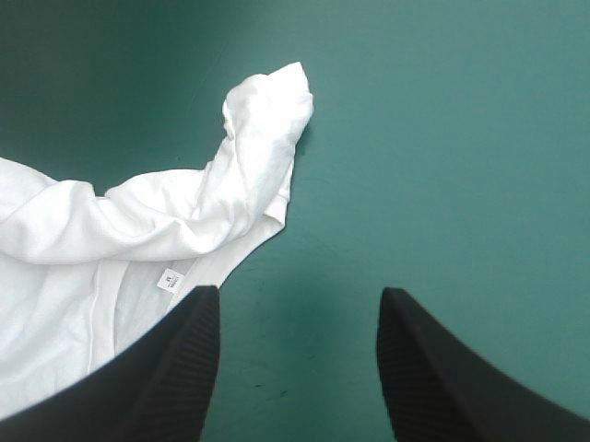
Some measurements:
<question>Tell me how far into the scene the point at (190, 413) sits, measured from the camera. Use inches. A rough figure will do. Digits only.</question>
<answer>4</answer>
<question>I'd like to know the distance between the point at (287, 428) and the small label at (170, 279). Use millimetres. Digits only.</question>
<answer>136</answer>
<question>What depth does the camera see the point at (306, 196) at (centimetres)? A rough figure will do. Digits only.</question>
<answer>36</answer>
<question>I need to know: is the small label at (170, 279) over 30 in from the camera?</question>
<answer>No</answer>
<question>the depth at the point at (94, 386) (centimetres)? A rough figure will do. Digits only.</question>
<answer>7</answer>
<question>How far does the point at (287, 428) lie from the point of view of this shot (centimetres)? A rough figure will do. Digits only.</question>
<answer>33</answer>
